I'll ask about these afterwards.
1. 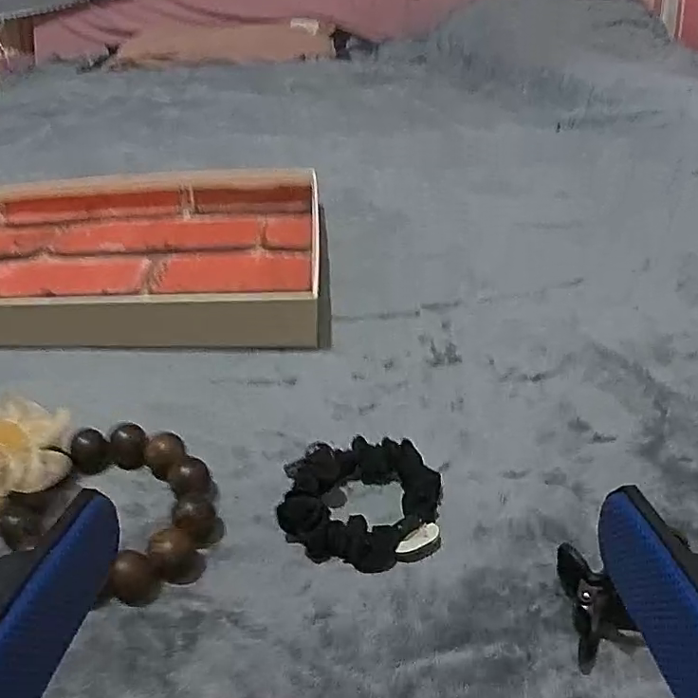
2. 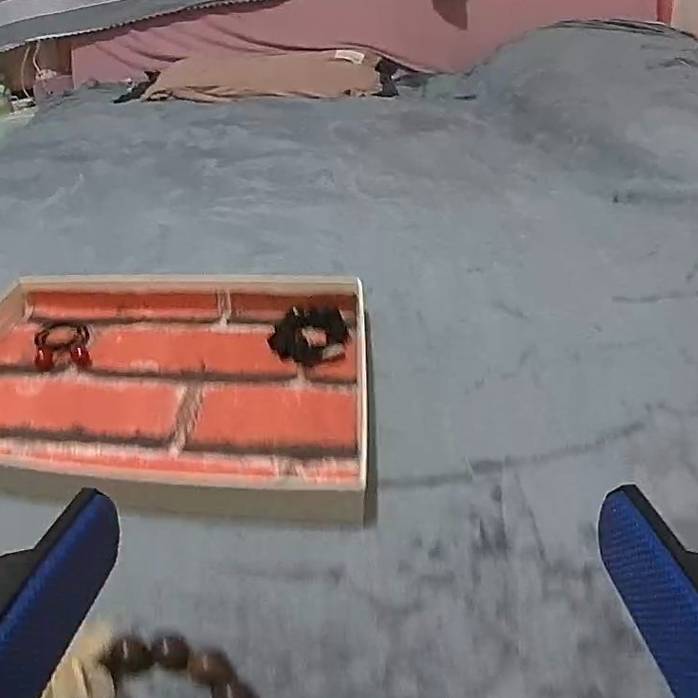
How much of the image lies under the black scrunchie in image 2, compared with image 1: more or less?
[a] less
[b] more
b
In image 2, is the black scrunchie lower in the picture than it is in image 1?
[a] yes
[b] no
b
